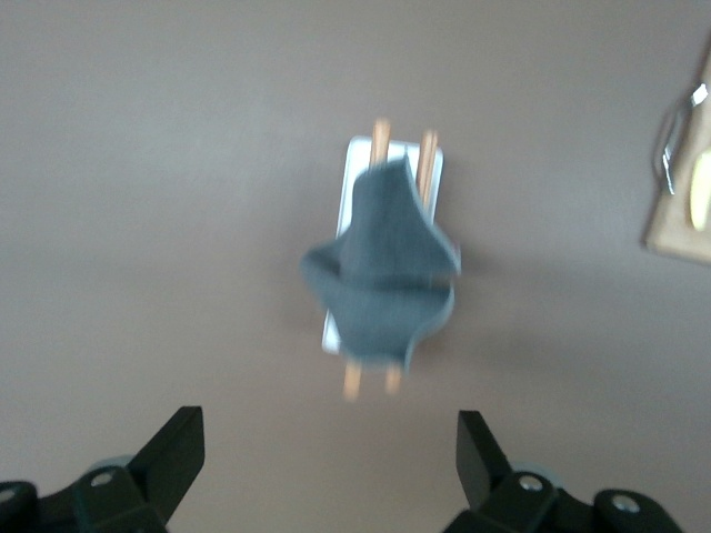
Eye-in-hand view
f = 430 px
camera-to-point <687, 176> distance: 18.4 inches
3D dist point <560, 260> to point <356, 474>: 14.3 inches
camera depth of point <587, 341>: 20.1 inches
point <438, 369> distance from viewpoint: 20.5 inches
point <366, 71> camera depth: 18.6 inches
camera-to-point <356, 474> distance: 21.4 inches
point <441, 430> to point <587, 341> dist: 8.1 inches
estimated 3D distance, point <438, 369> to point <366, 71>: 13.9 inches
